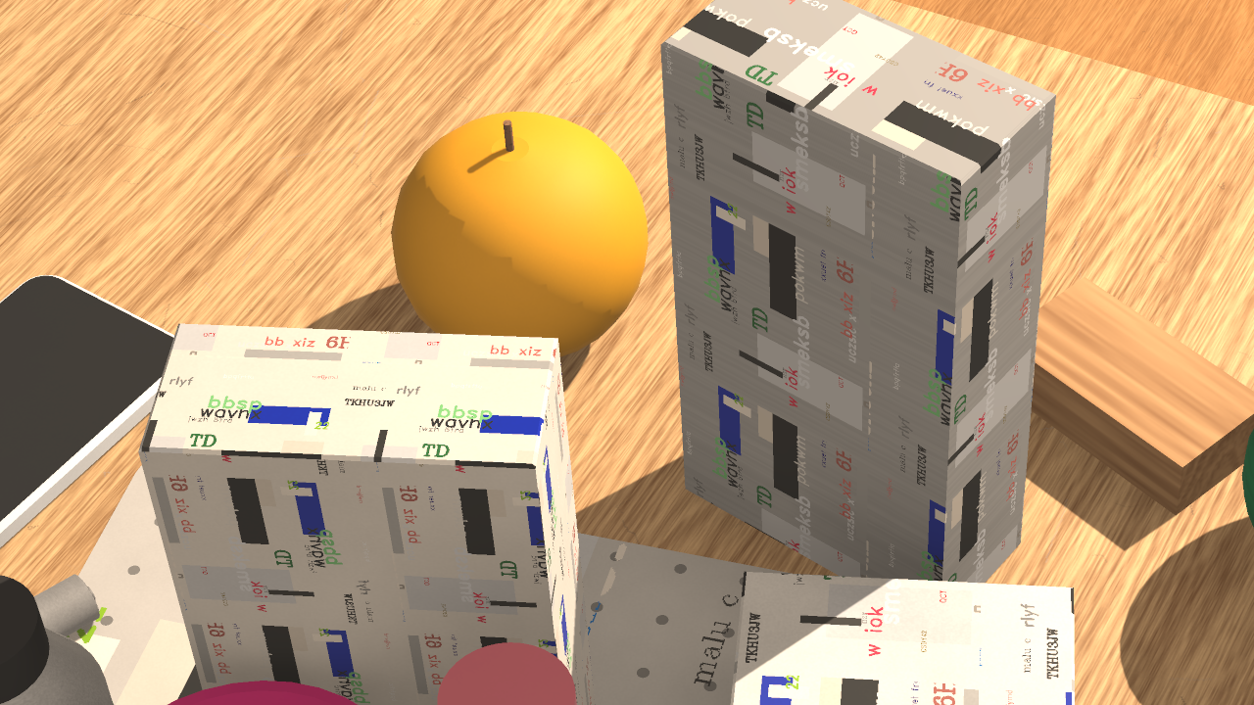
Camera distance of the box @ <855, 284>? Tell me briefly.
It's about 68cm away.

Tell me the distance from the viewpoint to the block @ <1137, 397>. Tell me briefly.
Maybe 78cm.

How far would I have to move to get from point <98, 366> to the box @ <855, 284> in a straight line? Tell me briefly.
I'd say 27cm.

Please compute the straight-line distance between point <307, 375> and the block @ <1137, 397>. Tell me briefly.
roughly 28cm

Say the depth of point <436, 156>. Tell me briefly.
Close to 80cm.

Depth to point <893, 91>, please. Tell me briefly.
Around 65cm.

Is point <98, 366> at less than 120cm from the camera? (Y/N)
Y

